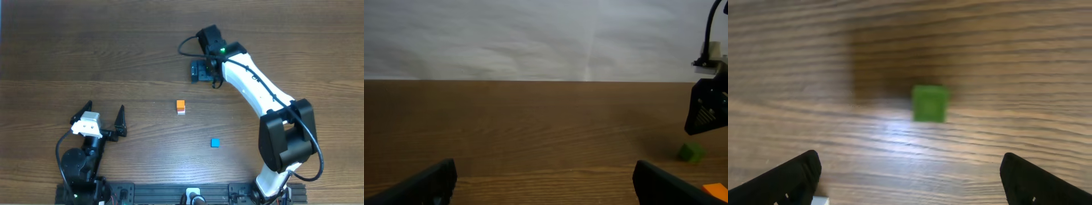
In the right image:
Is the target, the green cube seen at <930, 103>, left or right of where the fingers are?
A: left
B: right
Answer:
B: right
